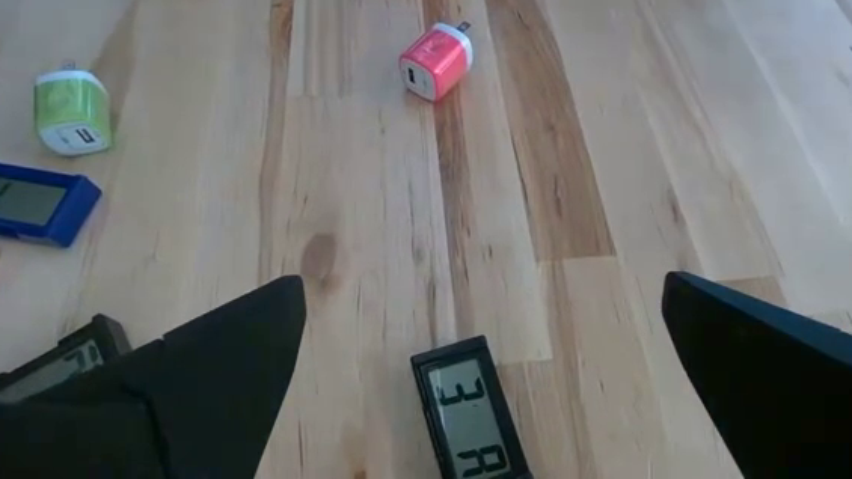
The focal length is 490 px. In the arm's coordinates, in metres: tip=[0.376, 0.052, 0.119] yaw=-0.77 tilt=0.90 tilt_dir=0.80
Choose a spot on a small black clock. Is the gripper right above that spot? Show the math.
Small black clock: pixel (477, 446)
Spot straight below the gripper: (474, 391)
Offset right in the image ≈ 0.000 m
Offset up in the image ≈ -0.022 m
Image right, in the arm's axes = (cos(yaw), sin(yaw)) = (cos(-0.77), sin(-0.77)) = (0.718, -0.696)
Image up, in the arm's axes = (-sin(yaw), cos(yaw)) = (0.696, 0.718)
Move = offset right × image right + offset up × image up = 0.000 × (0.718, -0.696) + (-0.022) × (0.696, 0.718) = (-0.015, -0.016) m
New position = tip + move = (0.376, 0.052) + (-0.015, -0.016) = (0.361, 0.036) m
Distance to move = √((-0.015)² + (-0.016)²) = 0.022 m
Lined up (within 0.02 m)? 0.022 ≥ 0.02, so no
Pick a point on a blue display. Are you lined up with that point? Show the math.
Blue display: pixel (21, 202)
Spot straight below the gripper: (474, 391)
Offset right in the image ≈ -0.224 m
Offset up in the image ≈ 0.084 m
Image right, in the arm's axes = (cos(yaw), sin(yaw)) = (cos(-0.77), sin(-0.77)) = (0.718, -0.696)
Image up, in the arm's axes = (-sin(yaw), cos(yaw)) = (0.696, 0.718)
Move = offset right × image right + offset up × image up = -0.224 × (0.718, -0.696) + 0.084 × (0.696, 0.718) = (-0.102, 0.216) m
New position = tip + move = (0.376, 0.052) + (-0.102, 0.216) = (0.274, 0.268) m
Distance to move = √((-0.102)² + 0.216²) = 0.239 m
Lined up (within 0.02 m)? 0.239 ≥ 0.02, so no
